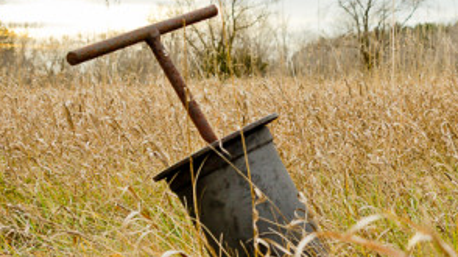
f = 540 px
Q1. Along whichever side is longest, how long is the rusted metal rim located at (218, 151)?
[A] 0.13 m
[B] 0.62 m
[C] 1.35 m
[D] 0.28 m
A1. D

Q2. Tell me how far into the scene the rusty metal bucket located at (236, 187) sits, measured from the camera.
[A] 1.68 m
[B] 0.55 m
[C] 0.80 m
[D] 1.16 m
A2. D

